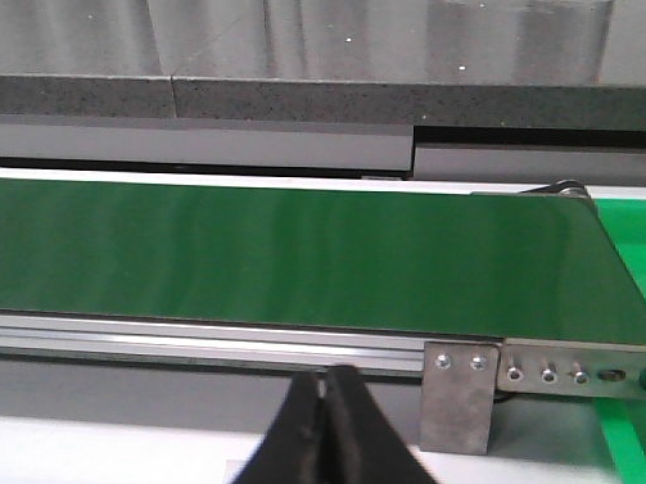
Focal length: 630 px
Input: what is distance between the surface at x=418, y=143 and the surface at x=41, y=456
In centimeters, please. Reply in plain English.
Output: Straight line: 41.2 cm.
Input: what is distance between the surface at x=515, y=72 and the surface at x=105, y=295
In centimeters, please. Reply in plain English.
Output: Straight line: 42.3 cm.
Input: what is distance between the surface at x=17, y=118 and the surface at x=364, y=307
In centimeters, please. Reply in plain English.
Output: Straight line: 47.9 cm.
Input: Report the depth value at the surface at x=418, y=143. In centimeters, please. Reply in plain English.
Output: Around 59.5 cm.
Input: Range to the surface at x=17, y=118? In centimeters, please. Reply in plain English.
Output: Its depth is about 62.8 cm.
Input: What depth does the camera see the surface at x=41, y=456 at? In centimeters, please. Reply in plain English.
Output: It's 32.3 cm away.
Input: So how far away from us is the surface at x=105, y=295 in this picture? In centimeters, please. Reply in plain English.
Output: It's 32.3 cm away.
